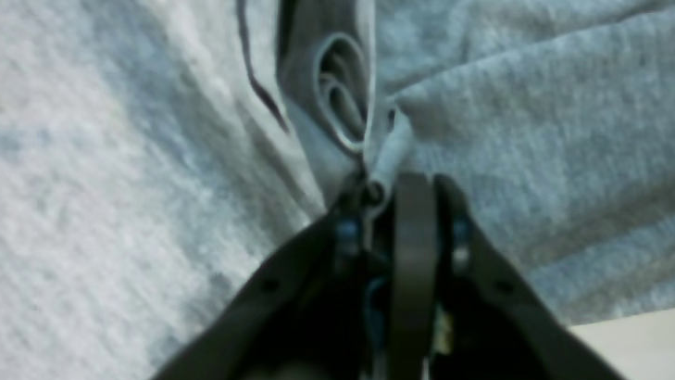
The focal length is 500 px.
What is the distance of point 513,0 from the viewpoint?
0.153 meters

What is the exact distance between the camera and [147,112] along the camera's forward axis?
17.2cm

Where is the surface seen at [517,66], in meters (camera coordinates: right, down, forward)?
(0.054, -0.037, 0.149)

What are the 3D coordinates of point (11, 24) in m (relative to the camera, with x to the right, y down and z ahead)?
(-0.105, -0.053, 0.184)

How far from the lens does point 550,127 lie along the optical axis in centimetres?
15.0

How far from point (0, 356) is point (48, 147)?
7.9cm

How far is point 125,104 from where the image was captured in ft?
0.573

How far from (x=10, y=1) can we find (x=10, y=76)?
0.024 metres

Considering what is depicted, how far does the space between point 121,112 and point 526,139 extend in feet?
0.424

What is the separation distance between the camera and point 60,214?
7.28 inches

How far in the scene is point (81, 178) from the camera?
0.182 m

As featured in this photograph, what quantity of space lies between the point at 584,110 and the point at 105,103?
6.02 inches

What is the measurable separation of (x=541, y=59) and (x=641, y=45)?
1.21 inches

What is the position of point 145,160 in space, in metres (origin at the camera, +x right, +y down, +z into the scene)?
(-0.061, -0.009, 0.174)

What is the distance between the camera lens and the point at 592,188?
148mm

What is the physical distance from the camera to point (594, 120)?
0.149 meters

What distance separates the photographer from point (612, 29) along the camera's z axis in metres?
0.146
